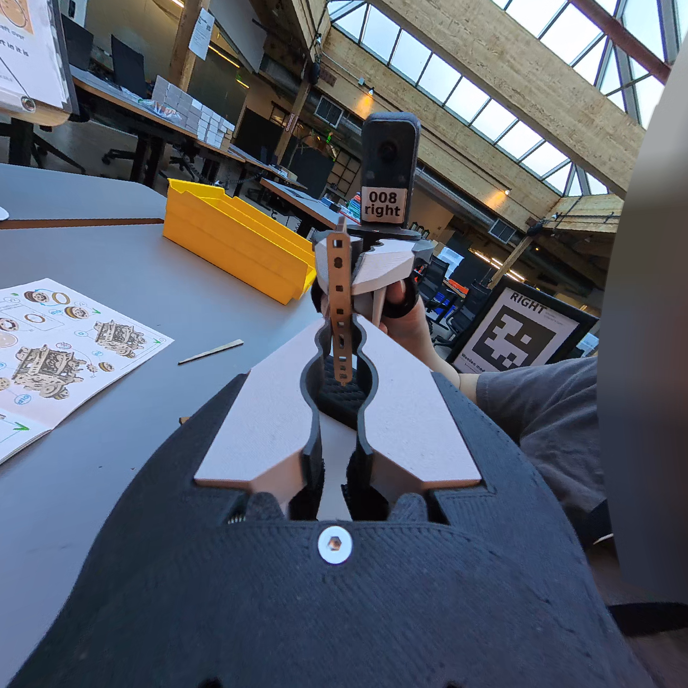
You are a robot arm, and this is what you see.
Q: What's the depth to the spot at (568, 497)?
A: 28.7 centimetres
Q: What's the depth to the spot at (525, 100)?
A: 347.4 centimetres
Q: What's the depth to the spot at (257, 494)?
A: 6.1 centimetres
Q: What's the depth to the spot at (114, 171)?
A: 300.3 centimetres
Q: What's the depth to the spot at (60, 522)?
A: 16.9 centimetres
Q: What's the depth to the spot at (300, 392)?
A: 8.8 centimetres
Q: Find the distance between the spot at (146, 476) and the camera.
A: 6.5 centimetres
